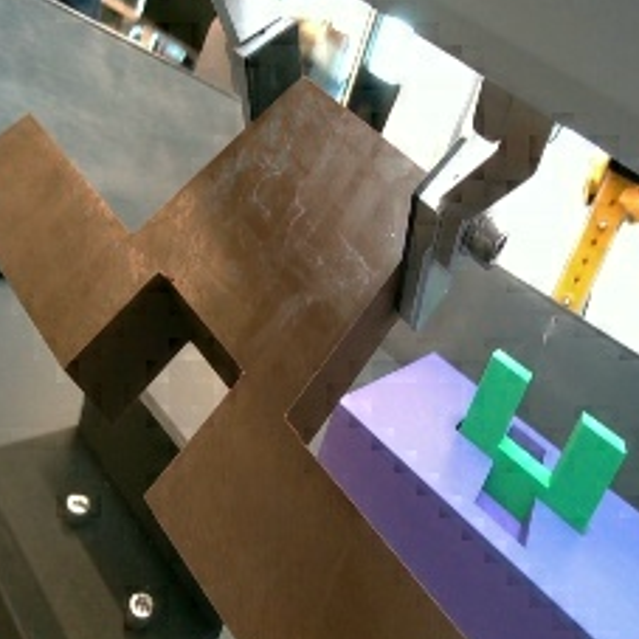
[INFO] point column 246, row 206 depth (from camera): 12.8 centimeters
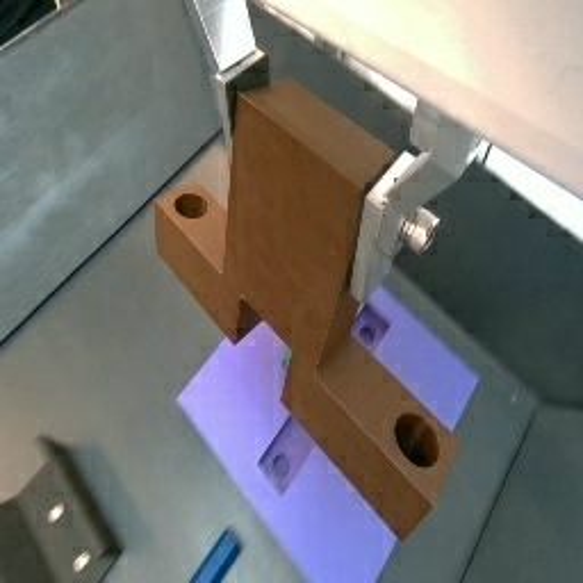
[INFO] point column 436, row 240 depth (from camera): 43.5 centimeters
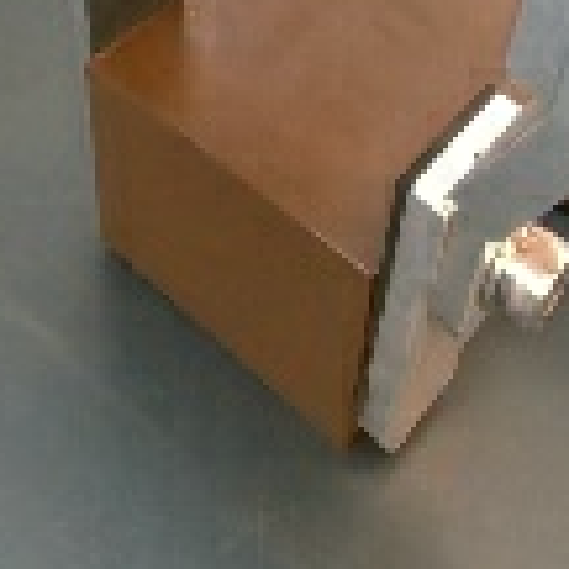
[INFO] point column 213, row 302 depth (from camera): 14.8 centimeters
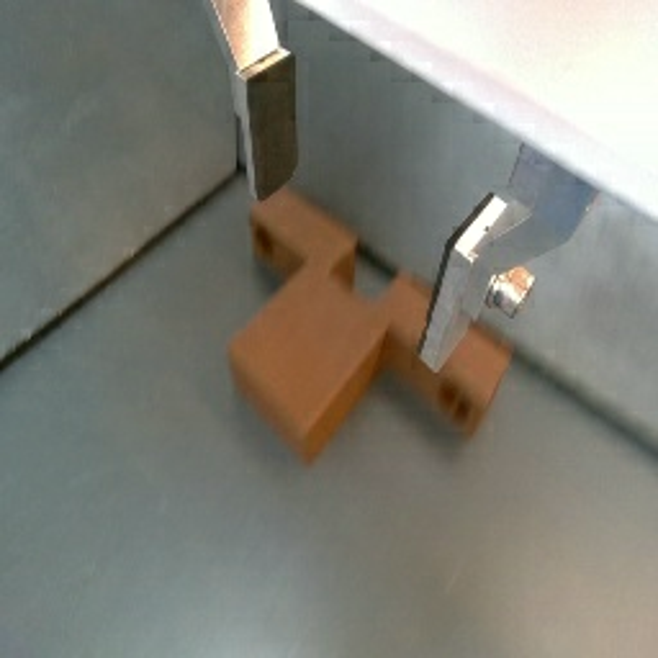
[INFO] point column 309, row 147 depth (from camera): 31.7 centimeters
